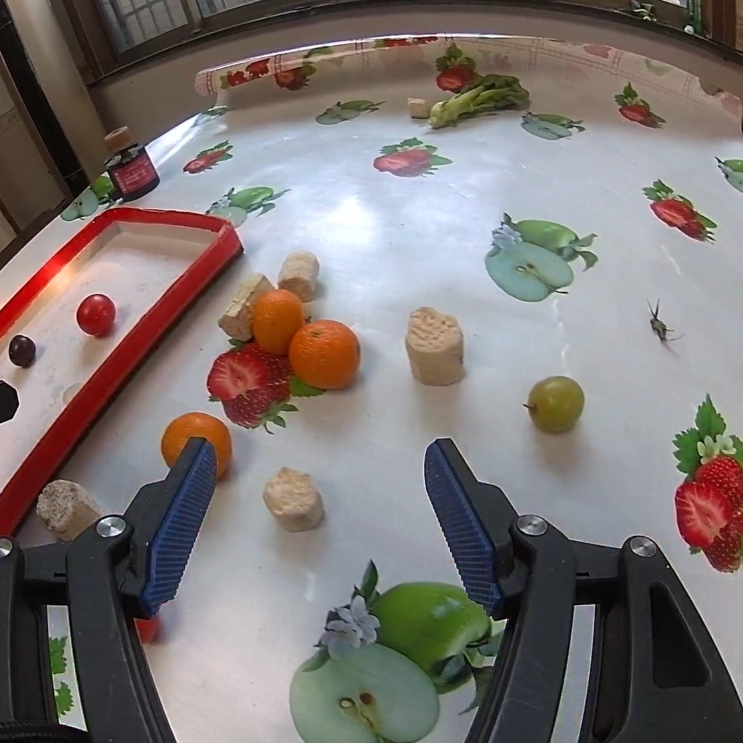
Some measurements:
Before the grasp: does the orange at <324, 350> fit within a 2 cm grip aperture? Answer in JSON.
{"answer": false}
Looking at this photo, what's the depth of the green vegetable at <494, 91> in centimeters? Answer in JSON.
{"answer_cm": 39.8}
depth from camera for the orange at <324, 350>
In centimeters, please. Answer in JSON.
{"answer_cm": 19.9}
